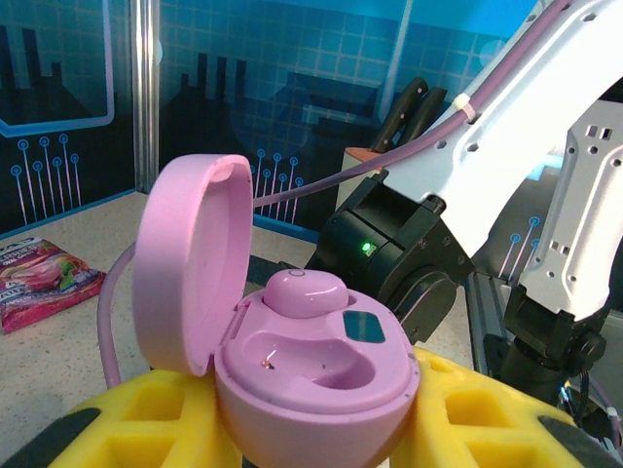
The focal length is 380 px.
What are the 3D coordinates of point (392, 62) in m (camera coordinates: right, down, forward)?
(0.142, -0.296, 0.656)

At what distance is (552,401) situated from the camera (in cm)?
41.4

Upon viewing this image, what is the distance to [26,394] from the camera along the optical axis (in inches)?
13.70

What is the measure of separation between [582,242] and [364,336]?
33.5 centimetres

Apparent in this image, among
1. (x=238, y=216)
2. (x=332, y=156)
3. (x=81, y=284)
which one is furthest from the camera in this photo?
(x=332, y=156)

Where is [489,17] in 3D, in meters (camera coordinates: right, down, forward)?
(0.281, -0.341, 0.592)

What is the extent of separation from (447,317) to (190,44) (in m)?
0.700

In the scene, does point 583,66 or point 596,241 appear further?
point 596,241

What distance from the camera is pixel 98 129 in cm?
74.0

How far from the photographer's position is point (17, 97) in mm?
581

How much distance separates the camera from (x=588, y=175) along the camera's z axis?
306 millimetres

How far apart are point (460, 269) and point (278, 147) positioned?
607 mm

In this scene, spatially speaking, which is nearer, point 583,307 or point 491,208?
point 491,208

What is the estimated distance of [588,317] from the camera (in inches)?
14.00

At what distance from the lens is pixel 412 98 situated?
23.24 inches

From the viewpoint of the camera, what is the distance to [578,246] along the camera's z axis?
32.8 cm

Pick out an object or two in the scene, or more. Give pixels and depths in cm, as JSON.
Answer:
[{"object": "open case", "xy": [321, 376], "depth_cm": 7.0}]

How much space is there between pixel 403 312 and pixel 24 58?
69.4 cm
